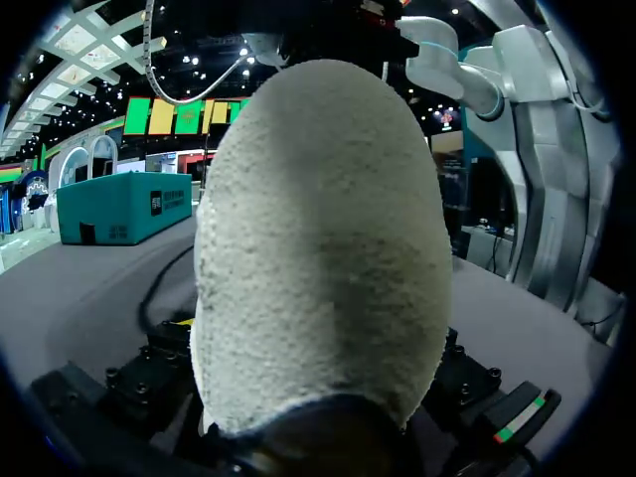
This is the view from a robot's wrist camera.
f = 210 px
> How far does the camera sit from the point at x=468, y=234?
95.8cm
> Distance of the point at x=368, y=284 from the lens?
4.2cm
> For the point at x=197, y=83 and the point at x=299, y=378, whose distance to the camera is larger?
The point at x=197, y=83
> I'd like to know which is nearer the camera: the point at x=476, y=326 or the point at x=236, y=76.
The point at x=476, y=326
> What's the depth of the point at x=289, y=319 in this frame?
4.0cm
